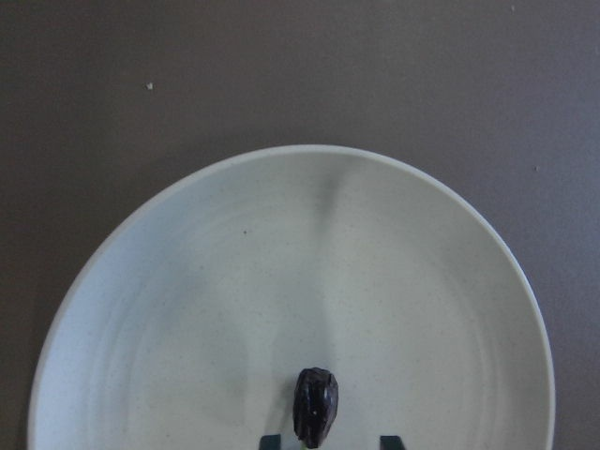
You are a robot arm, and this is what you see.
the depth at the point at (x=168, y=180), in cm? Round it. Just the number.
20
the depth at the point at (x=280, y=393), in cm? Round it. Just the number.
20
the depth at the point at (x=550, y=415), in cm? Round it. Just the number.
20
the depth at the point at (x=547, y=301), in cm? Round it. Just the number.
23
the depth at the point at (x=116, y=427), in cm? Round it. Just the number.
18
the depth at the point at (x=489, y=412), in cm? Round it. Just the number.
21
